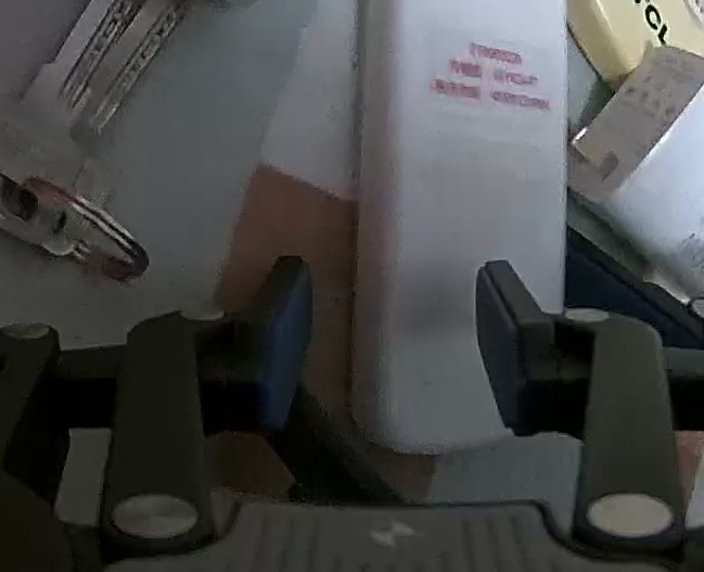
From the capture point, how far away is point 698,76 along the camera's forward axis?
18.7 centimetres

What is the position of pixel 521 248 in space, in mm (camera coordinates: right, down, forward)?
(38, -8, 180)

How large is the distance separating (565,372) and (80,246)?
88 mm

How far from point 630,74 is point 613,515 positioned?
0.170m

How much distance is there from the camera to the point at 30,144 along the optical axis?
13.7 cm

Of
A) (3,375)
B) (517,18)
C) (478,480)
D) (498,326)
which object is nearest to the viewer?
(3,375)

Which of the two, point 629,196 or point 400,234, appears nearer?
point 400,234

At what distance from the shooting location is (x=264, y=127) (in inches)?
6.47

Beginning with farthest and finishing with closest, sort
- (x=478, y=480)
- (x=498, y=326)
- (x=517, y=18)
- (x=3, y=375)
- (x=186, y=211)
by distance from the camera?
(x=478, y=480) → (x=517, y=18) → (x=186, y=211) → (x=498, y=326) → (x=3, y=375)

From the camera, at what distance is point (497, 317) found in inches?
5.05

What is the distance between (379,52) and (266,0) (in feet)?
0.087

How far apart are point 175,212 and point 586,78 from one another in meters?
0.124

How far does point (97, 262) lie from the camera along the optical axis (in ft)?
0.482

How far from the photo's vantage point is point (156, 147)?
0.498ft

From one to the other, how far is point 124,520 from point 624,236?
168mm

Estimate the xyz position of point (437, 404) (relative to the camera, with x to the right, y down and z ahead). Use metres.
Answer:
(0.018, 0.026, 0.173)

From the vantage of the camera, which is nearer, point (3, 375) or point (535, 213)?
point (3, 375)

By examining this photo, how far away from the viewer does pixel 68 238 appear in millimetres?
142

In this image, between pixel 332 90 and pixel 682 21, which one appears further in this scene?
pixel 682 21

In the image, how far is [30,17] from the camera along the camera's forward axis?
0.136 metres

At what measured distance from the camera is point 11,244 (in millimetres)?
139

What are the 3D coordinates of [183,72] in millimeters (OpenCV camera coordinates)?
(-33, -41, 154)

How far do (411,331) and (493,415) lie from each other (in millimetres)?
30
